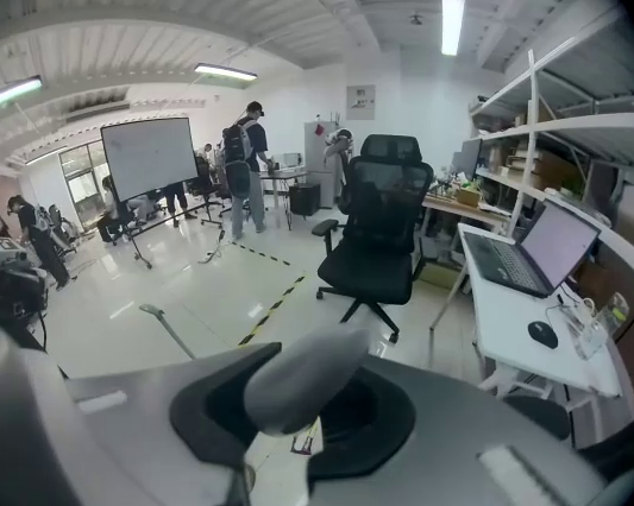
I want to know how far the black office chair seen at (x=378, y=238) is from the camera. about 1.208 metres
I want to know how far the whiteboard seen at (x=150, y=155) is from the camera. about 1.525 metres
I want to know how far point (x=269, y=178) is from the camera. about 2.264 metres
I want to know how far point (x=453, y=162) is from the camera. about 2.159 metres
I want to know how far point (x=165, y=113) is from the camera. about 3.394 metres
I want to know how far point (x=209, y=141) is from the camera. about 4.498 metres
